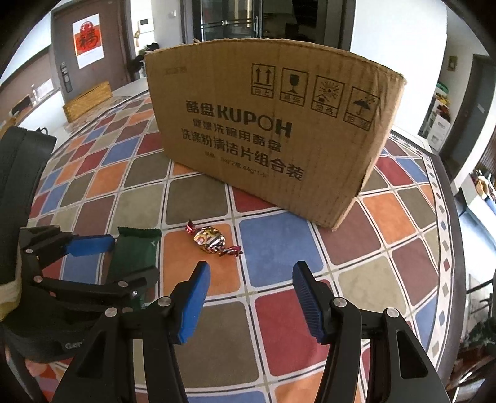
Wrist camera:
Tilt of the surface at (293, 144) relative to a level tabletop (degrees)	89
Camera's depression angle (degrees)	50
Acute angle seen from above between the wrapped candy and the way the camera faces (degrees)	58
